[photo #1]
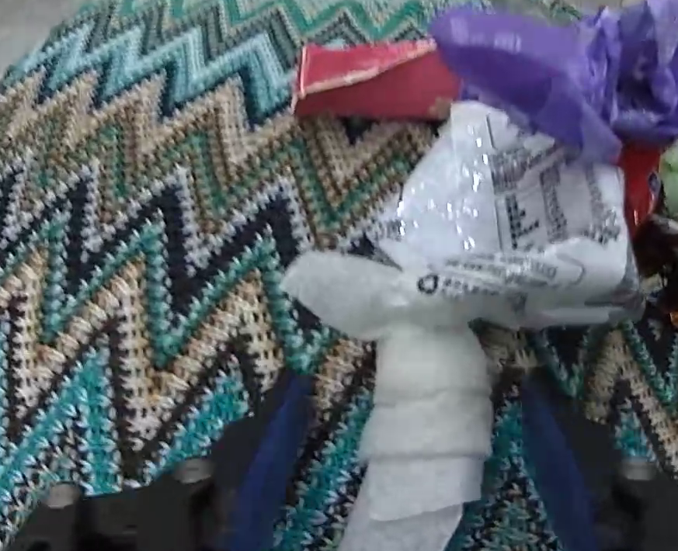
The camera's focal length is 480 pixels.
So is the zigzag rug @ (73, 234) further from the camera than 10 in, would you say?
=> no
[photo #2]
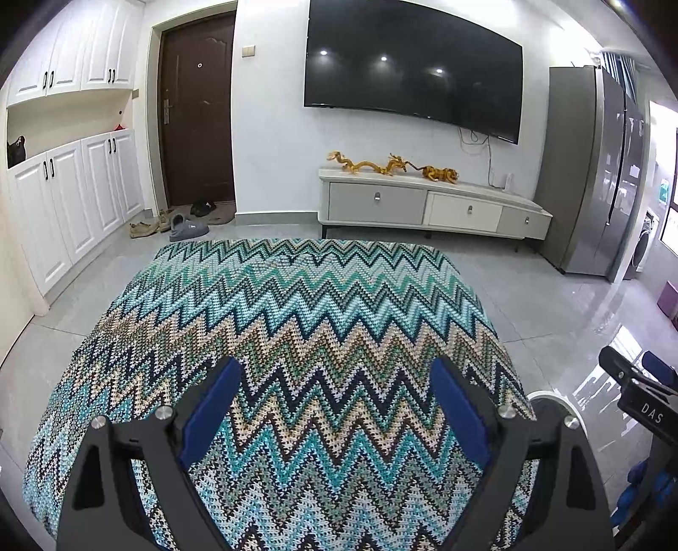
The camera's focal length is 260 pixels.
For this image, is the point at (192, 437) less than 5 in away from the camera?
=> yes
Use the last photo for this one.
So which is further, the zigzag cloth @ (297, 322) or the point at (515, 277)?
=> From the camera's viewpoint, the farther of the zigzag cloth @ (297, 322) and the point at (515, 277) is the point at (515, 277).
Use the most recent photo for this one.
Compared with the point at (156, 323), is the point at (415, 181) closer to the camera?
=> no
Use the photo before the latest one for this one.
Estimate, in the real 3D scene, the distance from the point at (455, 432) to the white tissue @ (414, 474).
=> The real-world distance between the point at (455, 432) and the white tissue @ (414, 474) is approximately 0.5 in.
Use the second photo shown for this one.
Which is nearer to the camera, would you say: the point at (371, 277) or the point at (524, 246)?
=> Of the point at (371, 277) and the point at (524, 246), nearest the camera position is the point at (371, 277).
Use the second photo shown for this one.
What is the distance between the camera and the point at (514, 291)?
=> Looking through the camera, the point at (514, 291) is about 49.4 in away.
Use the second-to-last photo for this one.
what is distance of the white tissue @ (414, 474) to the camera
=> The white tissue @ (414, 474) is at a depth of 3.8 in.
